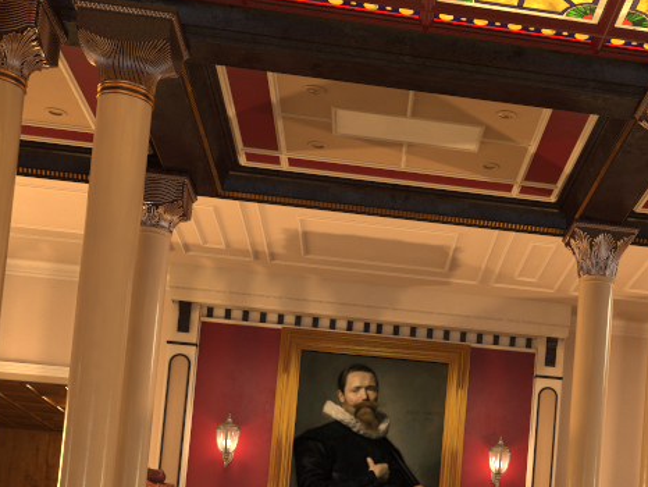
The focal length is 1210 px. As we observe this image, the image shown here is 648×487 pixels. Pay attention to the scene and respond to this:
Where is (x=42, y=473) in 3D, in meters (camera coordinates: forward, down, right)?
(21.88, 3.99, -4.80)

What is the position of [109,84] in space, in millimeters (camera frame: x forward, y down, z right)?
(9016, -1000, -1405)

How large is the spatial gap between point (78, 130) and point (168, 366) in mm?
5101

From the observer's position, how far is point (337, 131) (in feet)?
37.6

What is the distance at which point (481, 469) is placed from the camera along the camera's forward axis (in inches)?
639

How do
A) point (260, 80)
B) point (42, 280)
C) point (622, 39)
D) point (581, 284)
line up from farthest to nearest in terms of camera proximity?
point (42, 280), point (581, 284), point (260, 80), point (622, 39)

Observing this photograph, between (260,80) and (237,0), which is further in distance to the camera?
(260,80)

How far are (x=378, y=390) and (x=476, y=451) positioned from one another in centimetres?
156

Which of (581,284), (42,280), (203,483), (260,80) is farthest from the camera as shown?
(42,280)

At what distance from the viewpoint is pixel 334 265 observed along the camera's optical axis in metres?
15.9

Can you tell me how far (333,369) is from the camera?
16.6m

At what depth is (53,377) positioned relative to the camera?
670 inches

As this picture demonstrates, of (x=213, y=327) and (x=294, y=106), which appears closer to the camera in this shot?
(x=294, y=106)

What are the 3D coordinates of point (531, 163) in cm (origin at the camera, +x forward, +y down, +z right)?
(1157, -76, 190)

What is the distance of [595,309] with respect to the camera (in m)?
11.8

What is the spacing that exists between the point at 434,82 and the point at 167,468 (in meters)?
8.33

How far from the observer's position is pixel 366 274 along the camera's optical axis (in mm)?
16190

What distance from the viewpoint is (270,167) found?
12471 mm

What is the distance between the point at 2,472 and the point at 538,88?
1526 cm

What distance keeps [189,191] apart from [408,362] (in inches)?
209

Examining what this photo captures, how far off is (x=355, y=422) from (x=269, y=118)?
20.1ft

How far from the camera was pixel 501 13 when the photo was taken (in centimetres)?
895
